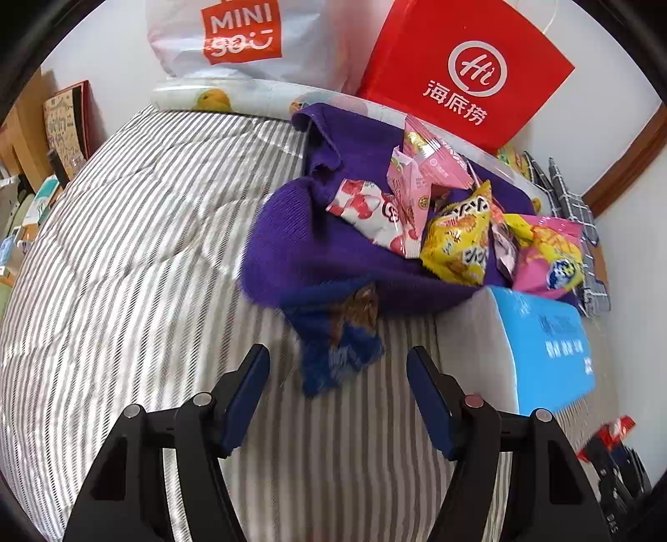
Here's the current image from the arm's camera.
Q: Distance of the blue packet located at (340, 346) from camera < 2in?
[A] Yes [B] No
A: [B] No
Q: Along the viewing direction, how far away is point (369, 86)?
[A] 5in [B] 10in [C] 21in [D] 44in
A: [B] 10in
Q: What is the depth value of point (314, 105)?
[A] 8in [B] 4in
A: [A] 8in
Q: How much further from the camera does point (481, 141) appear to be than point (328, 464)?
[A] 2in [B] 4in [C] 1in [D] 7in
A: [D] 7in
